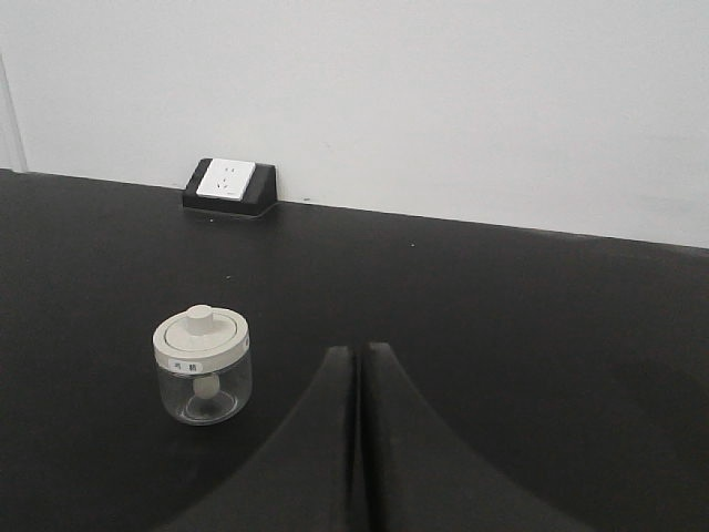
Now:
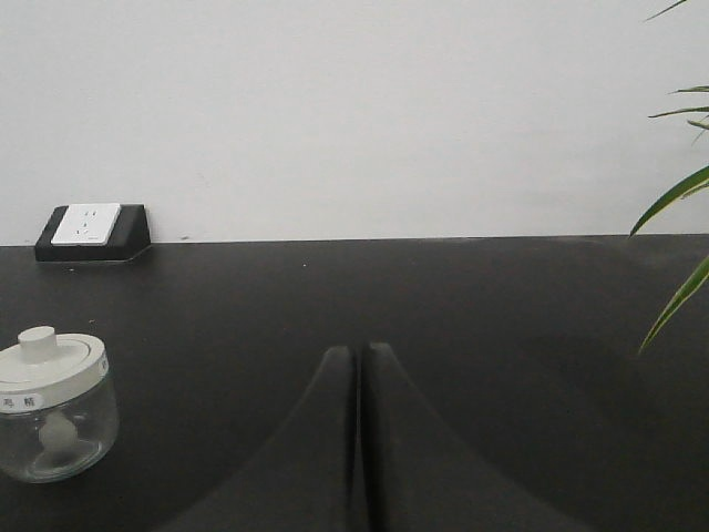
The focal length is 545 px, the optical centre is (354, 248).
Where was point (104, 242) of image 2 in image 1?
[240, 198]
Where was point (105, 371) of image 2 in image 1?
[247, 347]
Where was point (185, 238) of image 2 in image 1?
[307, 200]
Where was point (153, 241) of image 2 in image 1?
[279, 199]
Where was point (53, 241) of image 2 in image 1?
[198, 191]
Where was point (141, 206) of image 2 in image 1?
[272, 167]
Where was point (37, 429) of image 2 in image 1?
[195, 387]
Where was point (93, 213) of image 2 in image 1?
[232, 169]
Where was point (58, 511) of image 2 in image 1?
[204, 451]
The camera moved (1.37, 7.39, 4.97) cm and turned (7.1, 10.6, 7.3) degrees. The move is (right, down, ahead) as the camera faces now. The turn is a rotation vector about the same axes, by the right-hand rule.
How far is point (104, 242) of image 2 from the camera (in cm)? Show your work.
Same point in image 1: (240, 198)
Lens distortion: small
With the camera's turn undone = (240, 198) rotated by (-7.1, -10.6, -7.3) degrees = (128, 287)
Parallax in y = 287 - 242 = 45 px
Pixels from centre = 287 - 248 = 39 px
Depth = (focal length × move down - pixels from centre × move ahead) / parallax = (545 × 7.39 - 39 × 4.97) / 45 = (4027.55 - 193.83) / 45 = 3833.72 / 45 = 85.2 cm
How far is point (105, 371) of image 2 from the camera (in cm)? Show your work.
Same point in image 1: (247, 347)
Lens distortion: small
With the camera's turn undone = (247, 347) rotated by (-7.1, -10.6, -7.3) degrees = (151, 447)
Parallax in y = 447 - 371 = 76 px
Pixels from centre = 447 - 248 = 199 px
Depth = (focal length × move down - pixels from centre × move ahead) / parallax = (545 × 7.39 - 199 × 4.97) / 76 = (4027.55 - 989.03) / 76 = 3038.52 / 76 = 40.0 cm
